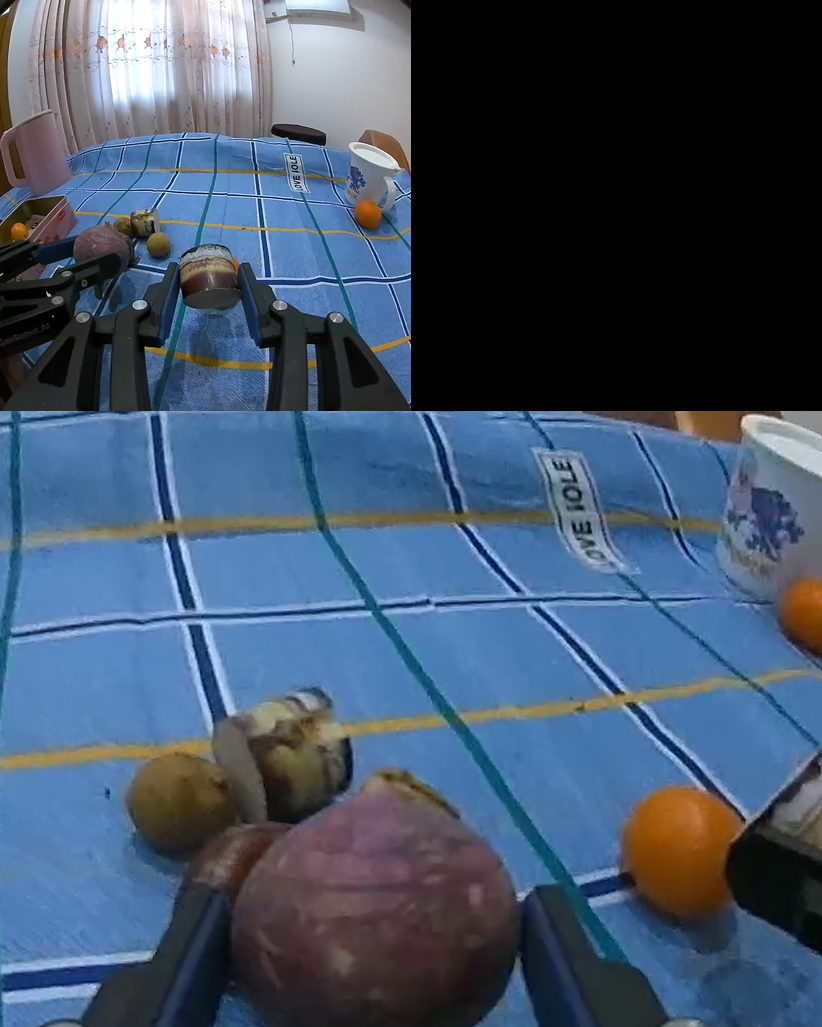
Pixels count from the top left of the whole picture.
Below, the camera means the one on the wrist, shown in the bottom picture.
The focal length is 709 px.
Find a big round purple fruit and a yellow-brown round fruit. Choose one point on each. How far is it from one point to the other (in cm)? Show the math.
Big round purple fruit: at (378, 940), depth ≈ 10.0 cm
Yellow-brown round fruit: at (178, 801), depth ≈ 17.9 cm
Offset across the image ≈ 5.3 cm
Depth offset = 17.9 - 10.0 = 7.9 cm
Distance = sqrt(offset across the image^2 + depth offset^2) = sqrt(5.3^2 + 7.9^2) = 9.5 cm
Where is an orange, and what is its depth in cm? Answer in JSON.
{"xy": [680, 853], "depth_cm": 17.7}
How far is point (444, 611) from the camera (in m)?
0.31
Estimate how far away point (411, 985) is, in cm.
10.0
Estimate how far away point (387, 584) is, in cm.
32.0
